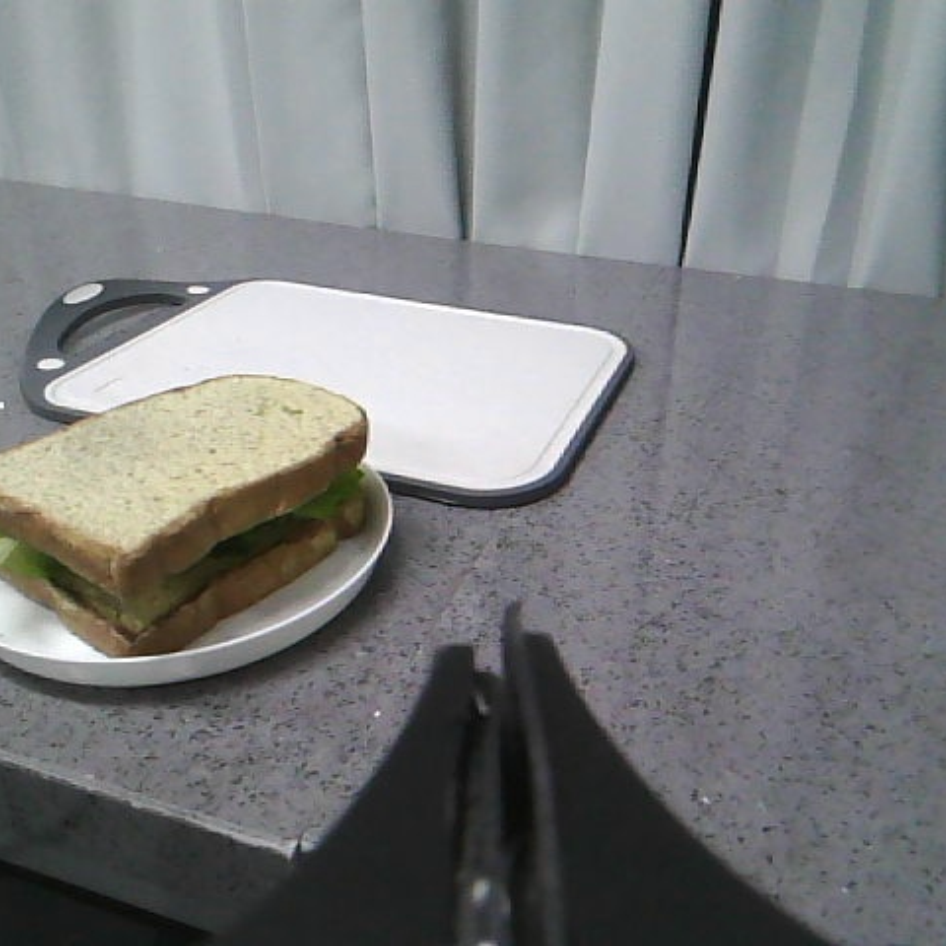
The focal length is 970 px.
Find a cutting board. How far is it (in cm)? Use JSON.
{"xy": [487, 403], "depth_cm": 56.2}
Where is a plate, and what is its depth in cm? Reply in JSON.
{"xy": [22, 631], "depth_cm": 38.0}
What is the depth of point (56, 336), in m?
0.623
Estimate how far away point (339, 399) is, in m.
0.428
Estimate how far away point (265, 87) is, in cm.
87.3
